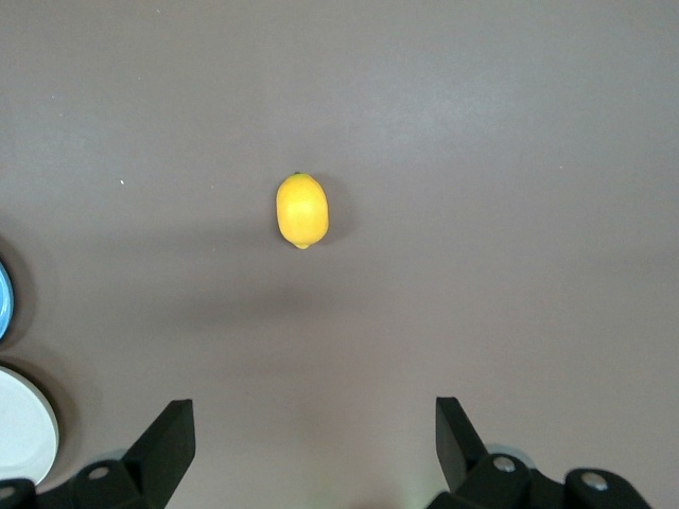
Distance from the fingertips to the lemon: 34 cm.
